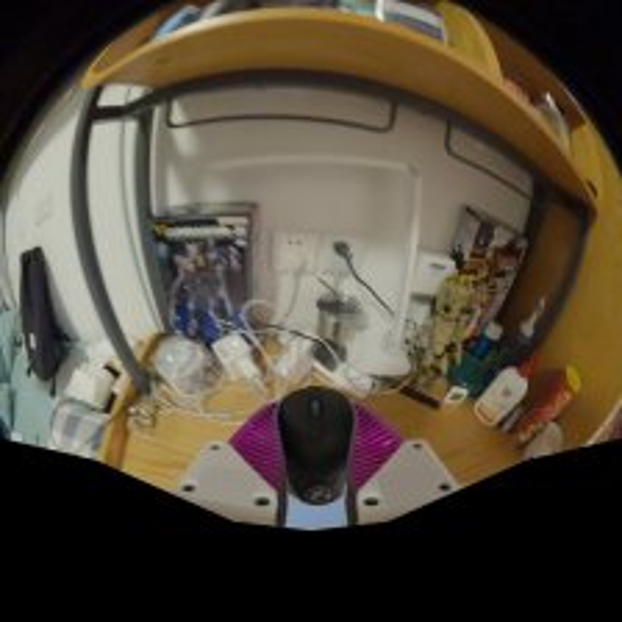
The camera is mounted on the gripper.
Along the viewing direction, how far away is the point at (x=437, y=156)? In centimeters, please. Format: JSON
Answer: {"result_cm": 34.8}
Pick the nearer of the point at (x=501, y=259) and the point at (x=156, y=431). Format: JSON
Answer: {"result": "point at (x=156, y=431)"}
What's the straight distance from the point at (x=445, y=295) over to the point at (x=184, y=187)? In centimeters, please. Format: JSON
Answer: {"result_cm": 54.9}
